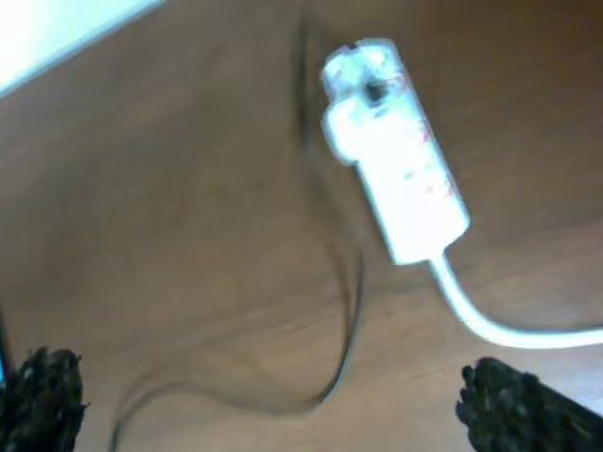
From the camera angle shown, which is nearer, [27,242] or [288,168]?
[288,168]

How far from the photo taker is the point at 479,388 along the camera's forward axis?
0.309 feet

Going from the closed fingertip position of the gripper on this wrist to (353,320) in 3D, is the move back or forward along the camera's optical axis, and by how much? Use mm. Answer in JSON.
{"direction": "forward", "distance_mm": 289}

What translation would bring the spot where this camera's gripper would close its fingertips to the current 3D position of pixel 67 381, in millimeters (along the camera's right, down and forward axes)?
(-46, 0, -8)

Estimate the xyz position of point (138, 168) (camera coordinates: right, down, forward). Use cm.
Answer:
(-18.7, -6.6, 45.8)

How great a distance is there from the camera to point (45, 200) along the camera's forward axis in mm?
479

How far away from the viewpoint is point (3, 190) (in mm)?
496

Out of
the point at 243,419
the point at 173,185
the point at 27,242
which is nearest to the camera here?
the point at 243,419

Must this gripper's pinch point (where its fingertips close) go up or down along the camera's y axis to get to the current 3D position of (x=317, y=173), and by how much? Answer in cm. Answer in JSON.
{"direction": "up", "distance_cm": 8.7}

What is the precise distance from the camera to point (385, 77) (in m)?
0.387

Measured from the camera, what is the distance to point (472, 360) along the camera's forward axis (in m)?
0.360

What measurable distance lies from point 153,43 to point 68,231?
24.8 centimetres

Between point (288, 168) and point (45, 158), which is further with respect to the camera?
point (45, 158)

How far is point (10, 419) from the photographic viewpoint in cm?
6.9

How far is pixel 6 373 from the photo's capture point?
0.452 metres

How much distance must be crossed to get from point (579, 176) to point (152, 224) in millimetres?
415

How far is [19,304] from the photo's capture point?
1.523 ft

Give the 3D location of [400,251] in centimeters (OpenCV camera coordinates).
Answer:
(8.7, 2.3, 36.9)

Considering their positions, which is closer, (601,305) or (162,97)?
(601,305)

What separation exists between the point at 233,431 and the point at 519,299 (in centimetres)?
29.0

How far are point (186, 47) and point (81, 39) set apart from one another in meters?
0.152

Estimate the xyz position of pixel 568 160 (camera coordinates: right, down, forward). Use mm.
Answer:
(234, -58, 369)

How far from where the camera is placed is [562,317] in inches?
13.84

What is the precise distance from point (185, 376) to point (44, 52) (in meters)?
0.439

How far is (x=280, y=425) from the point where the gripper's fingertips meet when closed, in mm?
328

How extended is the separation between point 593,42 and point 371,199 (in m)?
0.242

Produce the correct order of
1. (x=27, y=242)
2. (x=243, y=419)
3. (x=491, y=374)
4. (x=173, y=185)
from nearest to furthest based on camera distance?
1. (x=491, y=374)
2. (x=243, y=419)
3. (x=173, y=185)
4. (x=27, y=242)
